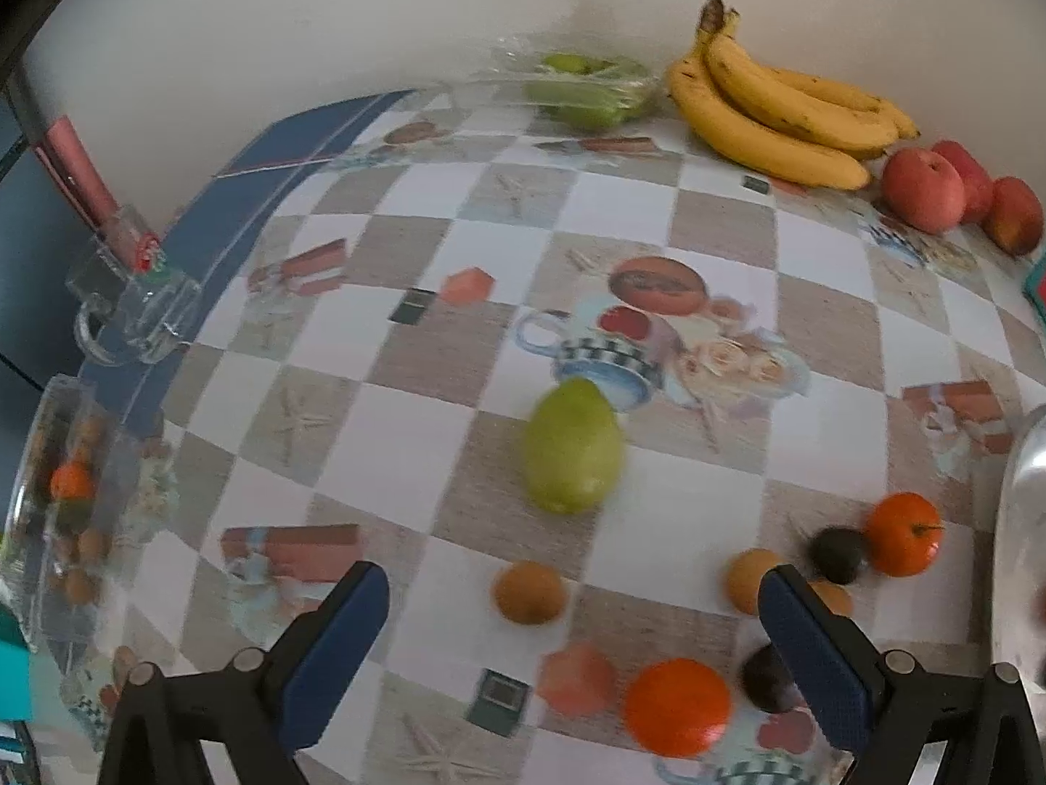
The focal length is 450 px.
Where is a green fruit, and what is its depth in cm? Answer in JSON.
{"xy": [575, 445], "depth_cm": 15.6}
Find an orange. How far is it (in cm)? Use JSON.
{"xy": [676, 708], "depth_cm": 12.2}
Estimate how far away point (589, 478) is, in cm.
15.5
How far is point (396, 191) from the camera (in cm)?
27.3
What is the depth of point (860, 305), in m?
0.21
